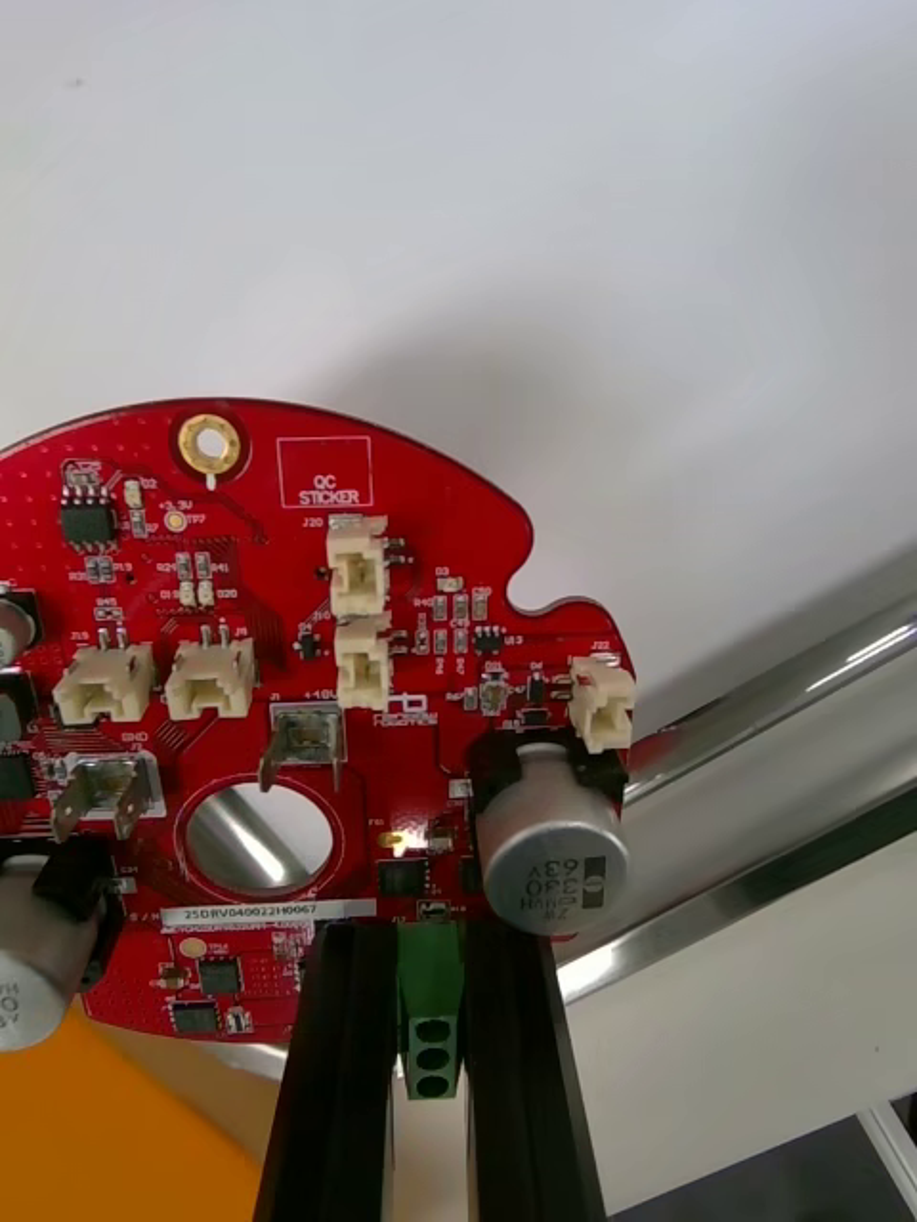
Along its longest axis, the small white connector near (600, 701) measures 0.01 m.
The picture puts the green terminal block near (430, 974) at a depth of 0.10 m.
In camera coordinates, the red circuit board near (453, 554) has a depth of 0.09 m.
